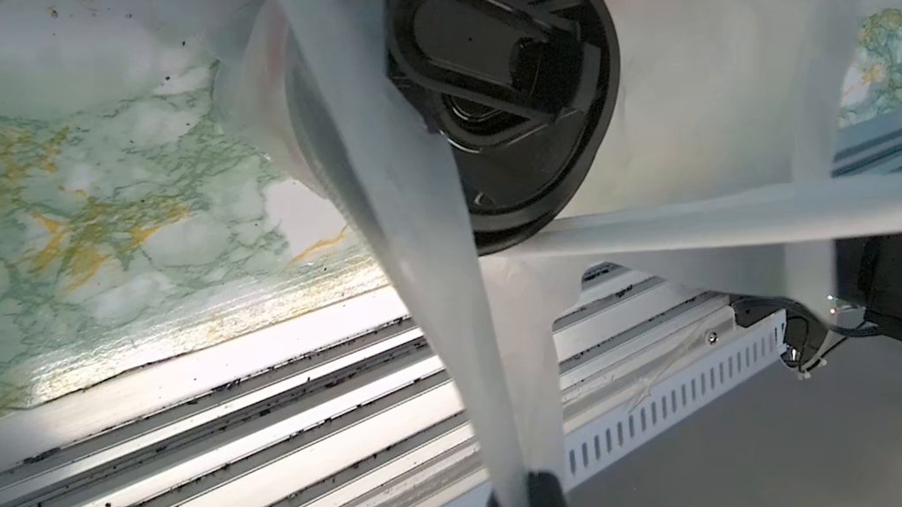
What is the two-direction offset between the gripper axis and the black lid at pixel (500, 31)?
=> 0.1 inches to the left; 2.1 inches up.
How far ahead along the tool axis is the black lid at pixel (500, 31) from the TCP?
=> 3.1 inches.
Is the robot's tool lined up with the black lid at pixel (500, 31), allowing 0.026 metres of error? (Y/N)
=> N.
